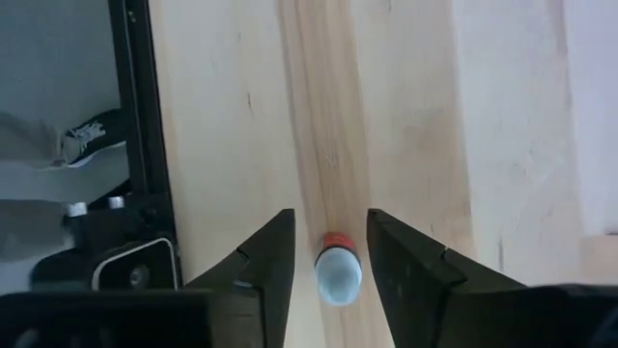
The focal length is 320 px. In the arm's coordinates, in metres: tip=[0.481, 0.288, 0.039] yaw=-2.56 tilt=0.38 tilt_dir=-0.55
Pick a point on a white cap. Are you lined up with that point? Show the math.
White cap: pixel (338, 265)
Going straight down, the gripper lands at: (344, 210)
Error right in the picture ≈ -0.001 m
Error up in the picture ≈ -0.016 m
Picture right, in the arm's axes = (cos(yaw), sin(yaw)) = (cos(-2.56), sin(-2.56)) = (-0.836, -0.549)
Picture up, in the arm's axes = (-sin(yaw), cos(yaw)) = (0.549, -0.836)
Move = error right × picture right + error up × picture up = -0.001 × (-0.836, -0.549) + (-0.016) × (0.549, -0.836) = (-0.008, 0.014) m
New position = tip + move = (0.481, 0.288) + (-0.008, 0.014) = (0.473, 0.302) m
Length of the move = √((-0.008)² + 0.014²) = 0.016 m
Lined up (within 0.02 m)? 0.016 < 0.02, so yes
